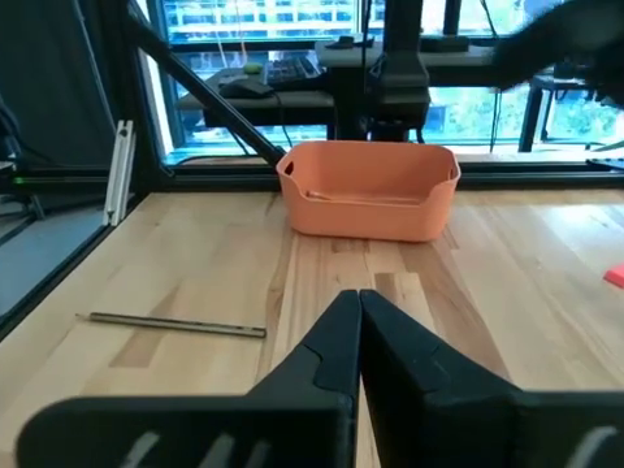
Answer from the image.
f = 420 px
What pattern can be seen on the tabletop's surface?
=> Wood grain in light and darker strips
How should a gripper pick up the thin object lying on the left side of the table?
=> Close the jaws across its narrow width near the middle, then lift gently.
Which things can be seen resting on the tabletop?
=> An orange bin, a thin pencil-like stick, and part of a reddish-pink object
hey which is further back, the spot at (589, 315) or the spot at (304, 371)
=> the spot at (589, 315)
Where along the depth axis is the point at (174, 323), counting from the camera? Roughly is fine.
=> 362mm
